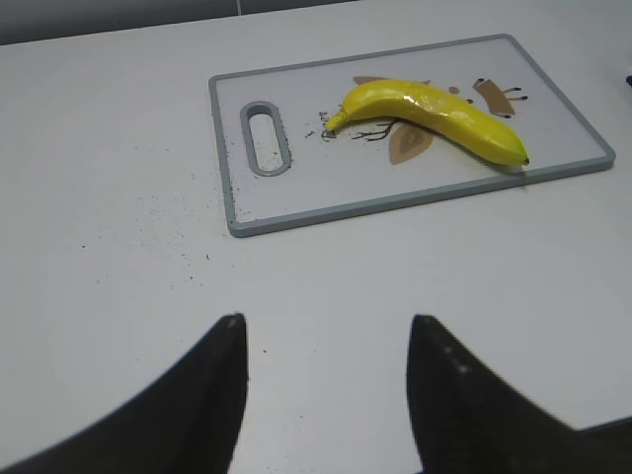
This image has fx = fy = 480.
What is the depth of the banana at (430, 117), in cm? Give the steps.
Physical size ≈ 15.6 cm
Edge pixels: (344, 100), (515, 134)
Size in the image = √((515 − 344)² + (134 − 100)²) = 174 px
Depth = focal length × physical size / size in the image = 480 × 15.6 / 174 = 43.0 cm
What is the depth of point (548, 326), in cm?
34.3
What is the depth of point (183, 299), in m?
0.365
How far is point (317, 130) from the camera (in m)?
0.469
